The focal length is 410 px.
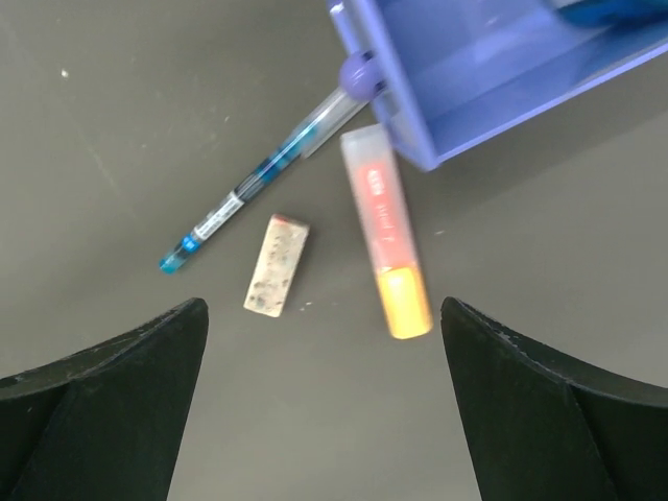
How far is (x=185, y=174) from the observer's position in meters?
0.213

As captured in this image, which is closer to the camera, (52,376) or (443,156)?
(52,376)

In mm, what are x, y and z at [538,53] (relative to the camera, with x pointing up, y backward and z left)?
(96, -194, -98)

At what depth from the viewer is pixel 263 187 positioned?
0.210m

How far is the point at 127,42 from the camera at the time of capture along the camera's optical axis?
193mm

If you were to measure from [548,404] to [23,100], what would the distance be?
254 mm

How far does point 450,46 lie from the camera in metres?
0.193

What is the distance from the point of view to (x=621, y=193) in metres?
0.217

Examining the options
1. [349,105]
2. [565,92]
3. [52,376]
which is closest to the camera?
[52,376]

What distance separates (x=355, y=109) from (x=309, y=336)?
130 mm

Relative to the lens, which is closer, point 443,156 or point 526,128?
point 443,156

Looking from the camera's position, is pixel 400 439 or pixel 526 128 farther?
pixel 400 439

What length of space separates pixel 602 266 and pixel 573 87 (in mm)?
132

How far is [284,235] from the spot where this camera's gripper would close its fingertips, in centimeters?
7.5

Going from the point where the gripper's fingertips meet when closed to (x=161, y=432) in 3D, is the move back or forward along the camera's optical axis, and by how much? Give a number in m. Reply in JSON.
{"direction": "back", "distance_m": 0.040}

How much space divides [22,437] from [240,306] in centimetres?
17.6

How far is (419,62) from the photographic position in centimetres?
19.5

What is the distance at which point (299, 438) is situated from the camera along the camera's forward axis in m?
0.267

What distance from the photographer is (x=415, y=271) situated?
217 mm

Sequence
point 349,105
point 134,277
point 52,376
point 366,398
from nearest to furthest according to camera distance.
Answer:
point 52,376 < point 349,105 < point 134,277 < point 366,398

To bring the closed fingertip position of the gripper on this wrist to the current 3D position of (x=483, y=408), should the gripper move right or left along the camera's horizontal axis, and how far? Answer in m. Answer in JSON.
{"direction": "right", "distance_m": 0.044}

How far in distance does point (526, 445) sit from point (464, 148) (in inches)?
3.77

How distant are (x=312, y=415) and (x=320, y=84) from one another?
7.75 inches

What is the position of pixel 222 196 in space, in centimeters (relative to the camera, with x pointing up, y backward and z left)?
(3.0, -21.7, 5.9)

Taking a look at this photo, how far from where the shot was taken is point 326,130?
0.202m

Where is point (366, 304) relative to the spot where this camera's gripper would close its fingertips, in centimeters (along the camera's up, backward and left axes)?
(-0.9, -8.8, -2.3)

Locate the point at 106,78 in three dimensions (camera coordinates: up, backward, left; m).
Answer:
(0.086, -0.198, 0.111)
